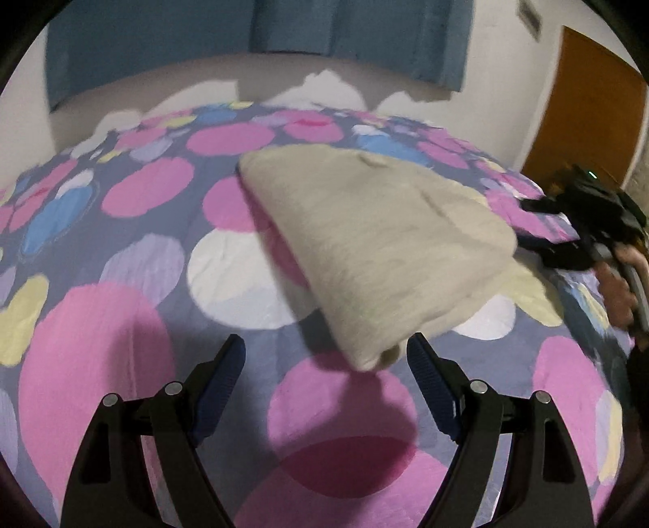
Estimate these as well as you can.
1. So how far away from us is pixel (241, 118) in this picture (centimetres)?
Around 44.2 centimetres
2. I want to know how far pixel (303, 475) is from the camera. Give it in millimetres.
Around 94 millimetres
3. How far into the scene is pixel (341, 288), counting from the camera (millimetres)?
Around 138 millimetres
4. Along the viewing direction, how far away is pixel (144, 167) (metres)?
Around 0.270 metres
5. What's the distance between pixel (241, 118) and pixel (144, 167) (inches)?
Around 10.3 inches
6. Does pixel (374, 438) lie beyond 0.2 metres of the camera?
No
